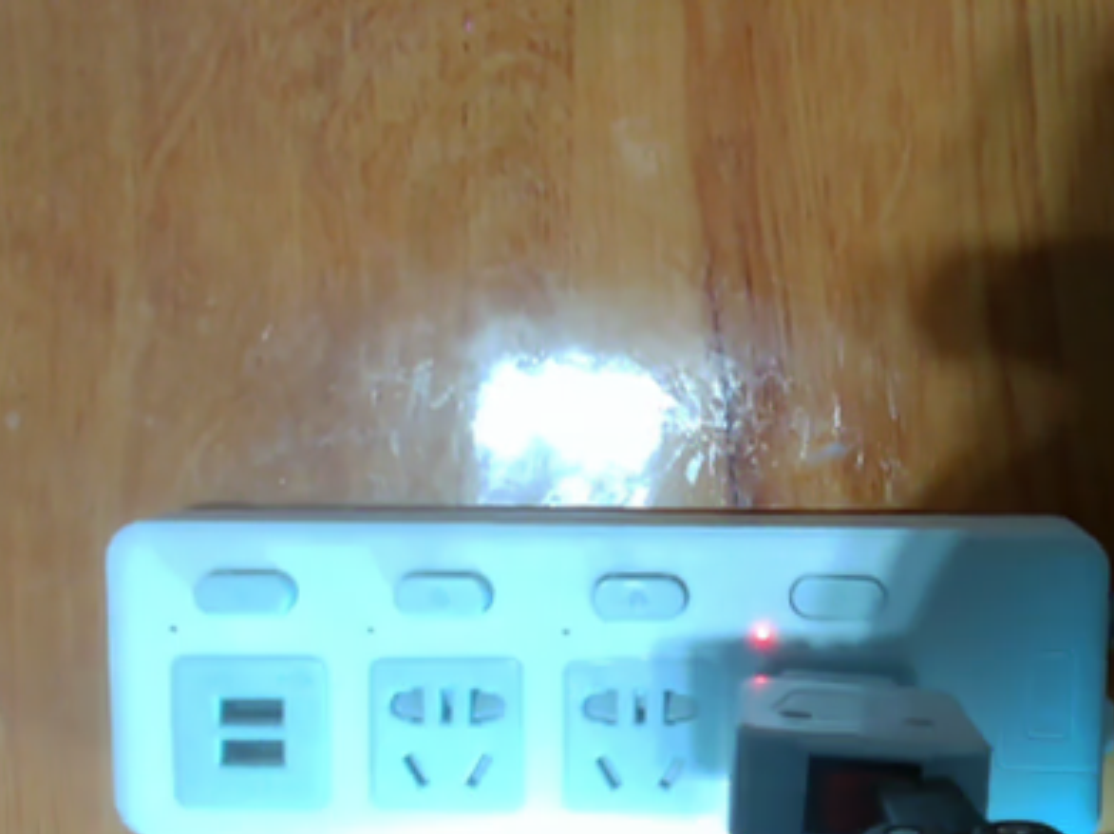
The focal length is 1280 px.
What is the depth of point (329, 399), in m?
0.304
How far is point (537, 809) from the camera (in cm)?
27.9
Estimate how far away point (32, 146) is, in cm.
30.1
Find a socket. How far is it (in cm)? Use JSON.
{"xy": [443, 698], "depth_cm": 27.6}
